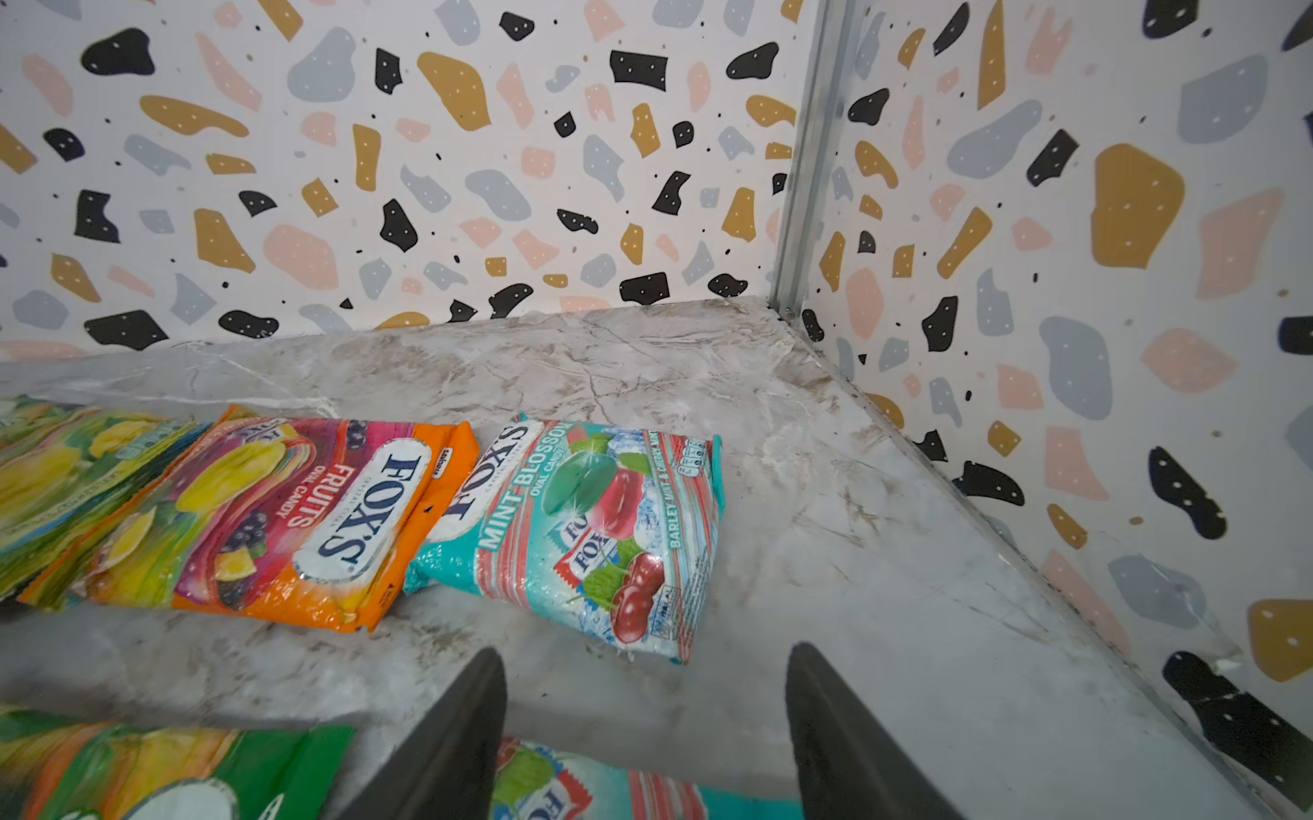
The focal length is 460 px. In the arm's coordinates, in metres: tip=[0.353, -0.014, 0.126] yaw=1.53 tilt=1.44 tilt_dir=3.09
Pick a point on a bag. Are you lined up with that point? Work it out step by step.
Bag: at (262, 534)
Spot straight below the gripper: below the image
Error right in the image: about -0.183 m
Error up in the image: about 0.106 m
Image right, in the arm's axes = (cos(yaw), sin(yaw)) = (cos(1.53), sin(1.53)) = (0.041, 0.999)
Image up, in the arm's axes = (-sin(yaw), cos(yaw)) = (-0.999, 0.041)
Move = error right * image right + error up * image up = -0.183 * (0.041, 0.999) + 0.106 * (-0.999, 0.041) = (-0.113, -0.178) m
Target = tip + move = (0.353, -0.014) + (-0.113, -0.178) = (0.240, -0.192) m
Length of the move = sqrt((-0.113)^2 + (-0.178)^2) = 0.211 m
Lined up (within 0.02 m)? 0.211 >= 0.02, so no
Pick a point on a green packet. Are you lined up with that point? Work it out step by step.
Green packet: at (202, 758)
Spot straight below the gripper: below the image
Error right in the image: about -0.157 m
Error up in the image: about 0.023 m
Image right, in the arm's axes = (cos(yaw), sin(yaw)) = (cos(1.53), sin(1.53)) = (0.041, 0.999)
Image up, in the arm's axes = (-sin(yaw), cos(yaw)) = (-0.999, 0.041)
Move = error right * image right + error up * image up = -0.157 * (0.041, 0.999) + 0.023 * (-0.999, 0.041) = (-0.029, -0.156) m
Target = tip + move = (0.353, -0.014) + (-0.029, -0.156) = (0.324, -0.170) m
Length of the move = sqrt((-0.029)^2 + (-0.156)^2) = 0.159 m
Lined up (within 0.02 m)? 0.159 >= 0.02, so no
